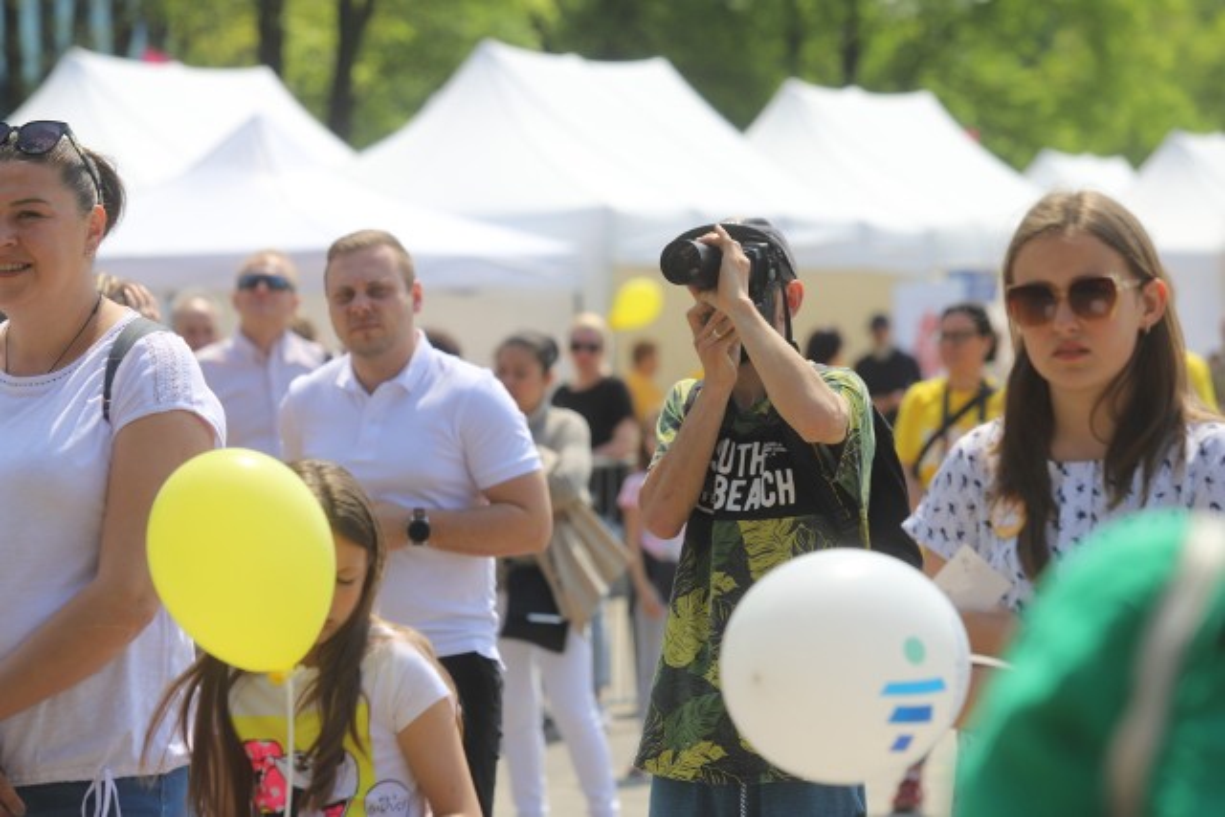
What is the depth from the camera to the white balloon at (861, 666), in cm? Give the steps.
Edges: (719, 666), (971, 666)
Physical span across the line of sight ≈ 29.8 cm
Span in the image = 971 - 719 = 252 px
Focal length ≈ 3600 px
Distance = focal length * physical span / span in the image = 3600 * 29.8 / 252 = 425.7 cm
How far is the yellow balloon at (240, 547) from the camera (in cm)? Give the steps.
Edges: (242, 448), (244, 671)
Physical span across the line of sight ≈ 34.5 cm
Span in the image = sqrt((244 - 242)^2 + (671 - 448)^2) = 223 px
Distance = focal length * physical span / span in the image = 3600 * 34.5 / 223 = 557.0 cm
